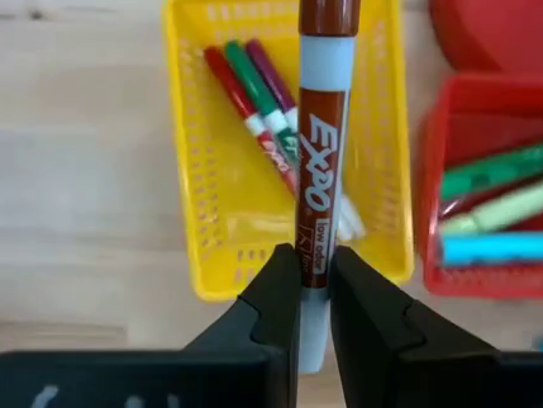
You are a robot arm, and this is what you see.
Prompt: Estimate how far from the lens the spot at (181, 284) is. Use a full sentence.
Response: By my estimate, the spot at (181, 284) is 10.6 inches from the camera.

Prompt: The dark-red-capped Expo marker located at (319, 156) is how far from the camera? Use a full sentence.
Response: In this image, the depth of the dark-red-capped Expo marker located at (319, 156) is roughly 3.4 inches.

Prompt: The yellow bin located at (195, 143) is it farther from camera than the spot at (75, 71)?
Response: nope

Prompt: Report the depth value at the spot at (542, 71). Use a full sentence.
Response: From the lens, the spot at (542, 71) is about 9.0 inches away.

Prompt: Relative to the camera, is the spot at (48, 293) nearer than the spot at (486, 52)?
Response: nope

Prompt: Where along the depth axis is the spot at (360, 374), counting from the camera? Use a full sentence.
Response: The camera sees the spot at (360, 374) at a depth of 3.0 inches.

